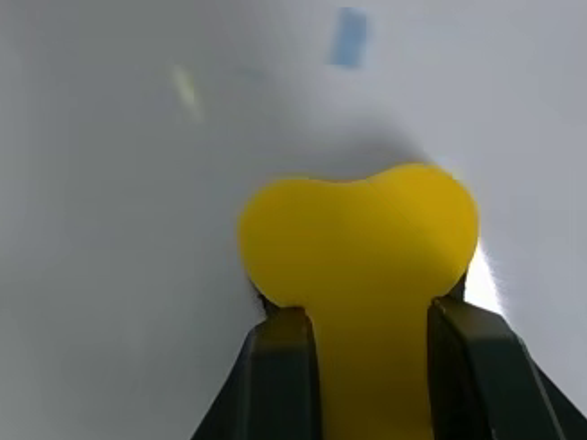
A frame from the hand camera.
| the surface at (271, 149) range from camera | 12.0 cm |
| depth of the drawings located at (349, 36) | 11.8 cm |
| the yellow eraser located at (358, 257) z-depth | 9.8 cm |
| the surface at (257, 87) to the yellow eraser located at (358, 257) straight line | 3.7 cm |
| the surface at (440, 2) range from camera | 11.8 cm |
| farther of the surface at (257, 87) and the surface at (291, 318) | The surface at (257, 87) |
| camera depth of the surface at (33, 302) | 11.9 cm |
